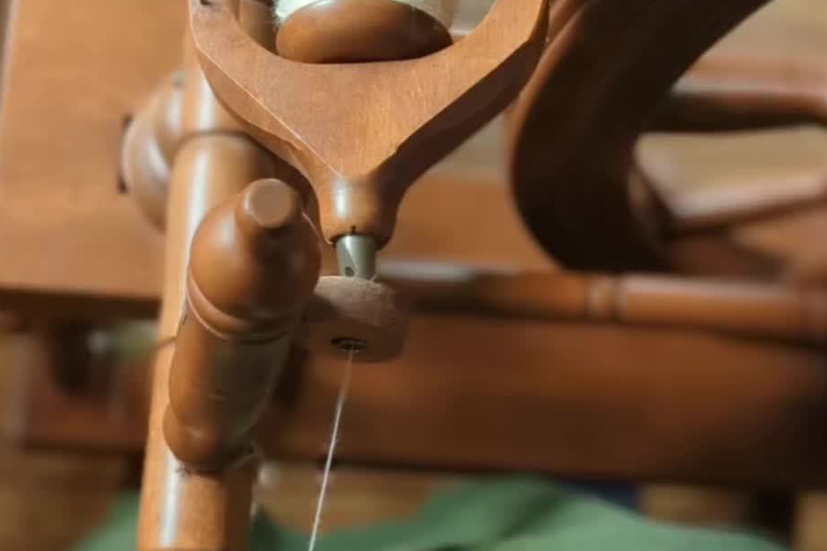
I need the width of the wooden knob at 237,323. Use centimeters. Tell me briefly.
Side to side, the width of the wooden knob at 237,323 is about 3.2cm.
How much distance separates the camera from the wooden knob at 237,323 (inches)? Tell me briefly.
In camera coordinates, the wooden knob at 237,323 has a depth of 26.1in.
